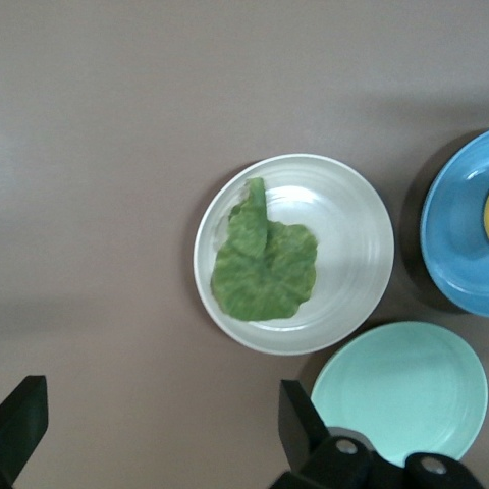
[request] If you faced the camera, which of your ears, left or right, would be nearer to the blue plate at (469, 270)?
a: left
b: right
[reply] a
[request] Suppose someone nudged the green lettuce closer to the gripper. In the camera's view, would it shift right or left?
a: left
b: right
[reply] a
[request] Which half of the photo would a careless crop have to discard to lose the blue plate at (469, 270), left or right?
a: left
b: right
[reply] b
